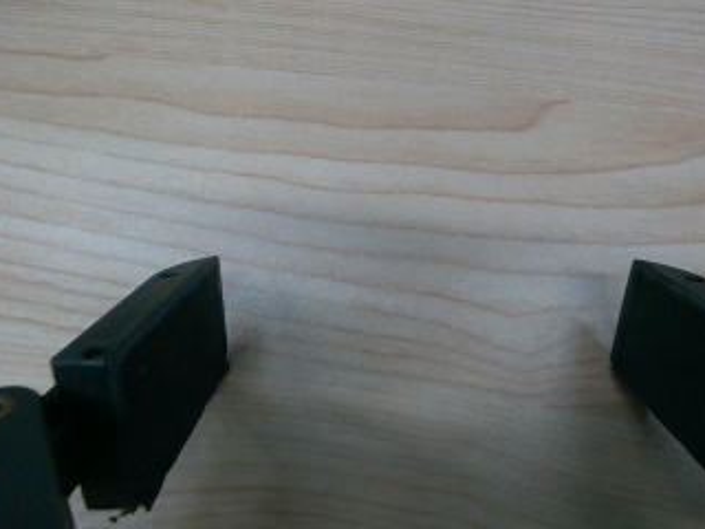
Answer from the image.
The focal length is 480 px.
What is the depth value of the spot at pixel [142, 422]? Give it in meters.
0.064 meters
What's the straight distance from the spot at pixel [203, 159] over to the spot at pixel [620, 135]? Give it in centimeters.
11.1 centimeters
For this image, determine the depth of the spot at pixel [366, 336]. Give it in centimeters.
10.3 centimeters
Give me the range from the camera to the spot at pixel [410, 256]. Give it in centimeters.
11.1 centimeters
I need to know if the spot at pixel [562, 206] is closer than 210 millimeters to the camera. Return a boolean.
true
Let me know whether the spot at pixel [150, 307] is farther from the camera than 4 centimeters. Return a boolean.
true
